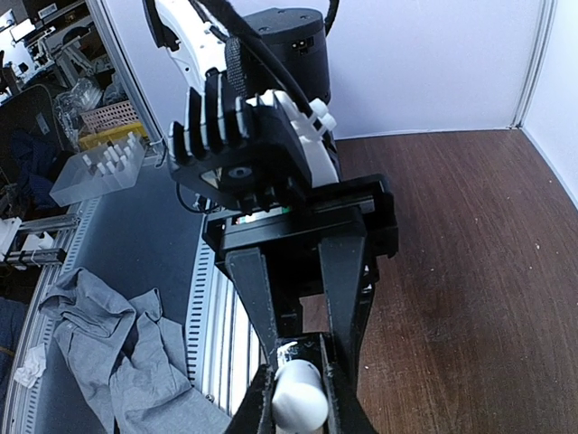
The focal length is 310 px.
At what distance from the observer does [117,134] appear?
784 millimetres

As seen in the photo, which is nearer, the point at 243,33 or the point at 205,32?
the point at 243,33

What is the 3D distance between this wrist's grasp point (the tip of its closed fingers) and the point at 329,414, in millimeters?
30

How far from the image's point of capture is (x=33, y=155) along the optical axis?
944 mm

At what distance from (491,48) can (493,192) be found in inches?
14.11

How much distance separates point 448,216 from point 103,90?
101.9 centimetres

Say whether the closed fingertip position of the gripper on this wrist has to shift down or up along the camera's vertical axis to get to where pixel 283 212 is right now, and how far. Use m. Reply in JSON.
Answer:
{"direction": "up", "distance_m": 0.056}

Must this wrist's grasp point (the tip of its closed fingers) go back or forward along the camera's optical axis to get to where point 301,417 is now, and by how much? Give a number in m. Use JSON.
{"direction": "back", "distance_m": 0.026}

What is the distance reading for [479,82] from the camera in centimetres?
63.0

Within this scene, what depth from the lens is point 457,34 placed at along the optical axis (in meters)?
0.541

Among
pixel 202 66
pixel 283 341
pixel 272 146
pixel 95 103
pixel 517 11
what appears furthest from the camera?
pixel 95 103

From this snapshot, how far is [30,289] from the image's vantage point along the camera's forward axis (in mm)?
557

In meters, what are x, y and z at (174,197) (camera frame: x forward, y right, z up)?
(0.662, -0.270, 0.040)

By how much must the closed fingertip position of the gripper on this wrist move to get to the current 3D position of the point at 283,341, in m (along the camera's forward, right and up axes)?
(0.023, -0.006, 0.005)

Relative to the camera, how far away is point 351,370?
0.112 m

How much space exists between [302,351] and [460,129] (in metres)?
0.838

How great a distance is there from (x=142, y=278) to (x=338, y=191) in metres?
0.516

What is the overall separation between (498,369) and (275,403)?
0.455 metres

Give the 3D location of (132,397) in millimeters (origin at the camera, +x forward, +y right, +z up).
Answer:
(329, -221, -249)

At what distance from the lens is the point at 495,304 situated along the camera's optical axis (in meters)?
0.410

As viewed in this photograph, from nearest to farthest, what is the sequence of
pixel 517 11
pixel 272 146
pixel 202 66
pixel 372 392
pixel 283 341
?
pixel 272 146, pixel 283 341, pixel 202 66, pixel 372 392, pixel 517 11

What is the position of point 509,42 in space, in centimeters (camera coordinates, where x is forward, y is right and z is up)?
(53.6, 52.9, 42.0)

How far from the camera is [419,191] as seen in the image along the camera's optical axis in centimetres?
57.8

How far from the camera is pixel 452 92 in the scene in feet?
2.162

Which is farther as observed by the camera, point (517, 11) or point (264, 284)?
point (517, 11)

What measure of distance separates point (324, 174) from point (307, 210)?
0.020 meters

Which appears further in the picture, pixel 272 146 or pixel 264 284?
pixel 264 284
